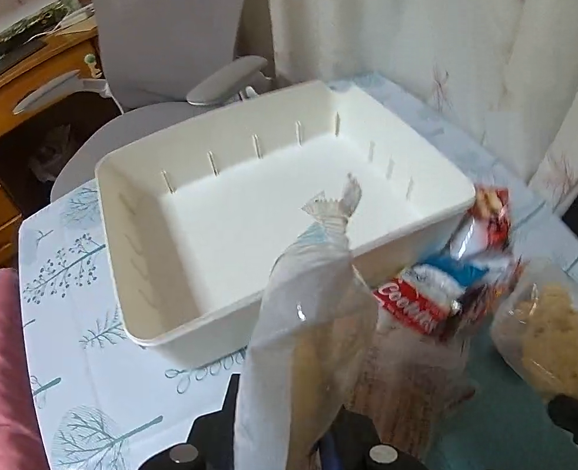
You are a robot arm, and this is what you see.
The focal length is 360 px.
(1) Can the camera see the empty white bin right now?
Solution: yes
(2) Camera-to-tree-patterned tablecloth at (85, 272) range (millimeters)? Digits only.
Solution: 363
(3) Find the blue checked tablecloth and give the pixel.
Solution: no blue checked tablecloth in view
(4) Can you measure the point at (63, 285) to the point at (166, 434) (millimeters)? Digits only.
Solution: 218
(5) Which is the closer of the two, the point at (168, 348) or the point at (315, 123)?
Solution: point at (168, 348)
